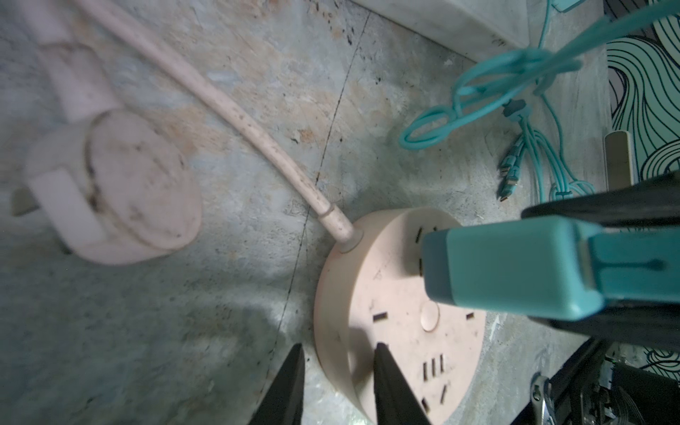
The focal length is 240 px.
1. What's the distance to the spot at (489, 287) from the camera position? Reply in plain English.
2.9 in, roughly.
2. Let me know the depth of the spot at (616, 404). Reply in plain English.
Approximately 11.6 in.
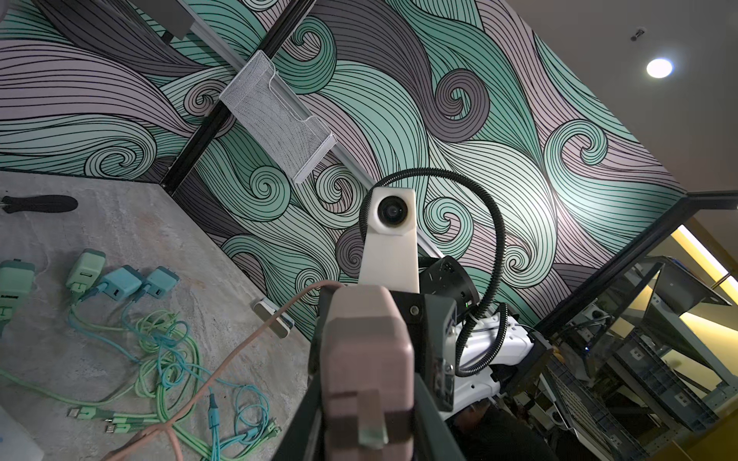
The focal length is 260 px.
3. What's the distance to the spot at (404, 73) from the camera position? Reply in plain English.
26.6 in, roughly.
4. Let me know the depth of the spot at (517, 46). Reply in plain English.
Approximately 25.1 in.
